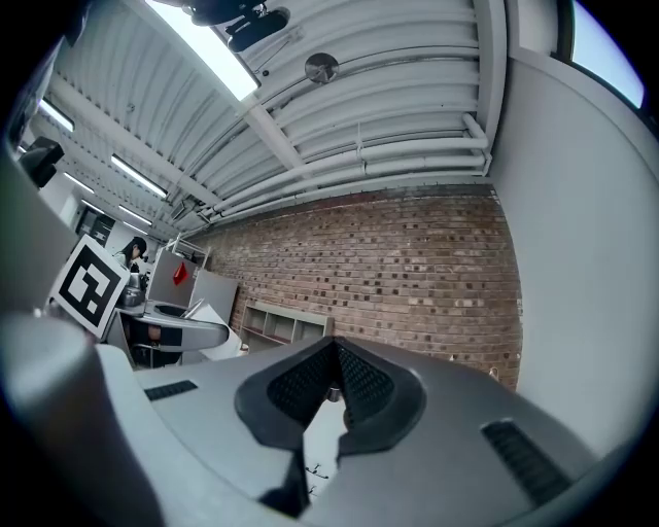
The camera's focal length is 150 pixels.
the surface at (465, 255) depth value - 92.1 cm
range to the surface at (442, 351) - 79.8 cm
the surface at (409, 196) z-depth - 125.6 cm
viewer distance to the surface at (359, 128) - 107.3 cm
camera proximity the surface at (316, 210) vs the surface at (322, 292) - the surface at (322, 292)
